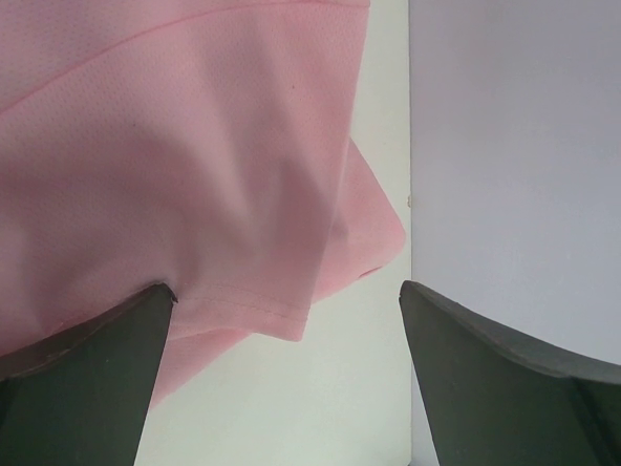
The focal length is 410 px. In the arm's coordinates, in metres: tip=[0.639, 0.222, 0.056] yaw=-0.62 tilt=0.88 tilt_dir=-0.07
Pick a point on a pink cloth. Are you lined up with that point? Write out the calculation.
Pink cloth: pixel (146, 136)
Where the gripper would land if it went straight down: (245, 274)
Gap right in the image ≈ -0.030 m
Gap up in the image ≈ 0.059 m
Image right, in the arm's axes = (cos(yaw), sin(yaw)) = (cos(-0.62), sin(-0.62)) = (0.814, -0.581)
Image up, in the arm's axes = (-sin(yaw), cos(yaw)) = (0.581, 0.814)
Move = gap right * image right + gap up * image up = -0.030 * (0.814, -0.581) + 0.059 * (0.581, 0.814) = (0.010, 0.065) m
Goal = tip + move = (0.639, 0.222) + (0.010, 0.065) = (0.649, 0.287) m
Distance to move = sqrt(0.010^2 + 0.065^2) = 0.066 m
Lined up (within 0.02 m)? 0.066 >= 0.02, so no
